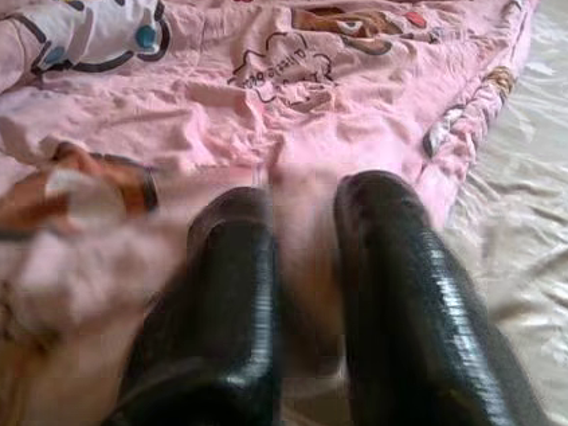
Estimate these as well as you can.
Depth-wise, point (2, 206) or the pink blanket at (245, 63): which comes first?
point (2, 206)

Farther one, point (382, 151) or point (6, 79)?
point (382, 151)

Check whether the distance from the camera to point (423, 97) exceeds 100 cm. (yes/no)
no

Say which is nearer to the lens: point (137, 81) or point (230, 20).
point (137, 81)

